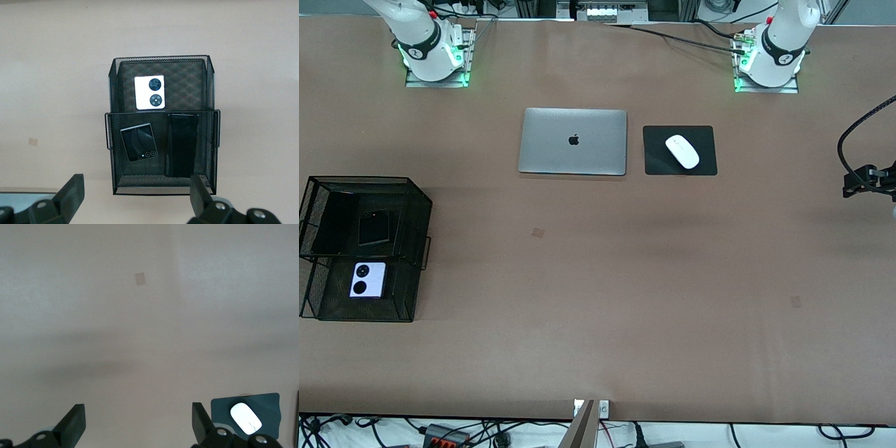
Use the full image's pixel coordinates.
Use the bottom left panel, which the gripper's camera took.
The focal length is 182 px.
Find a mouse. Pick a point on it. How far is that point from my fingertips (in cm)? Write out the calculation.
Where the fingertips would meet: pixel (139, 406), depth ≈ 16.4 cm
Mouse: pixel (246, 418), depth ≈ 51.9 cm
Forward = object depth - fingertip depth = 51.9 - 16.4 = 35.5 cm
Right of the fingertips ≈ 28.7 cm
Down from the fingertips ≈ 17.0 cm
Total distance = √(forward² + right² + down²) = √(35.5² + 28.7² + 17.0²) = 48.7 cm
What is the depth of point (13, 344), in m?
0.481
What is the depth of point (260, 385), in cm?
52.2
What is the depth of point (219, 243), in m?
0.445
